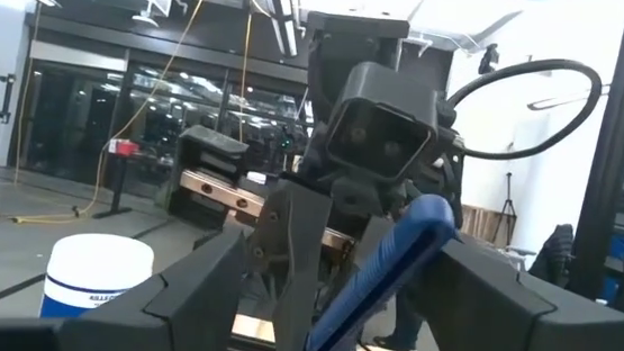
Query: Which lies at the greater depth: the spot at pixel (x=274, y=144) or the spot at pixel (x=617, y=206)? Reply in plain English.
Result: Given the spot at pixel (x=274, y=144) and the spot at pixel (x=617, y=206), the farther one from the lens is the spot at pixel (x=274, y=144).
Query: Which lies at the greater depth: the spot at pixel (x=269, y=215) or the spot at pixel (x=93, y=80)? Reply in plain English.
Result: Given the spot at pixel (x=269, y=215) and the spot at pixel (x=93, y=80), the farther one from the lens is the spot at pixel (x=93, y=80).
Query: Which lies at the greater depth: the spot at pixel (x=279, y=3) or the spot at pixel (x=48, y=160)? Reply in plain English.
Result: Given the spot at pixel (x=279, y=3) and the spot at pixel (x=48, y=160), the farther one from the lens is the spot at pixel (x=48, y=160).
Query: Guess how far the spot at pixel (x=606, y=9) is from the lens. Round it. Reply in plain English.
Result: The depth of the spot at pixel (x=606, y=9) is 3.2 m.
